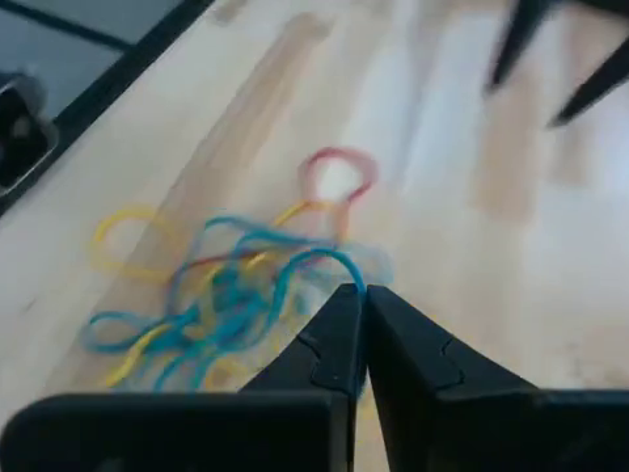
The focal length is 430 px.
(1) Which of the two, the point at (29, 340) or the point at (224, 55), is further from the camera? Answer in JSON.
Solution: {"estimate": "point at (224, 55)"}
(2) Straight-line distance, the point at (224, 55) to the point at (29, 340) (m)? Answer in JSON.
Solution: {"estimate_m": 0.221}
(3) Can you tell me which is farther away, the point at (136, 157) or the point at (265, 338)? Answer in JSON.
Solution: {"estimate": "point at (136, 157)"}
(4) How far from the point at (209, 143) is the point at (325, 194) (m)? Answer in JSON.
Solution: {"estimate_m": 0.078}
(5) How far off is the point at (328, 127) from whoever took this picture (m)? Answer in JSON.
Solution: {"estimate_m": 0.284}
